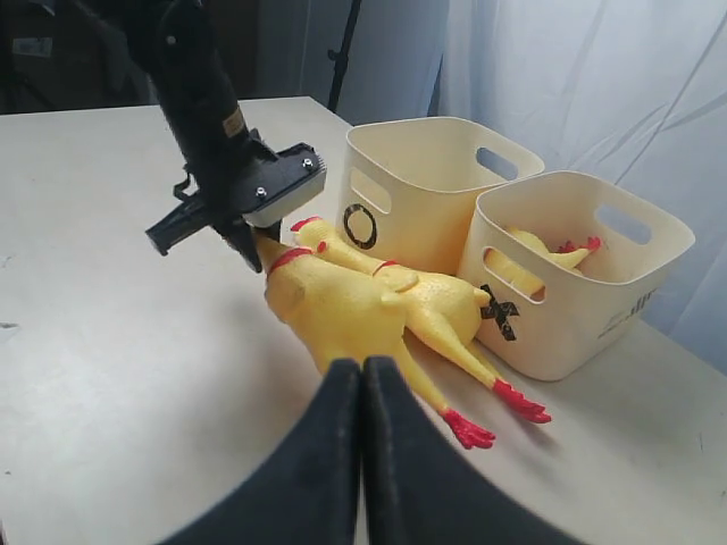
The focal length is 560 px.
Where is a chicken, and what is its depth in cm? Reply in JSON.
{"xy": [443, 305], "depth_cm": 54.8}
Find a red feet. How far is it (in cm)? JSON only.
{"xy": [531, 411], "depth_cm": 49.8}
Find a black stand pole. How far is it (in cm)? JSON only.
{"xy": [339, 57], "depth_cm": 123.2}
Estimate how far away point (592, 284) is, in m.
0.50
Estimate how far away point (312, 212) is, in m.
0.79
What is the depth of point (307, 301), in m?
0.41
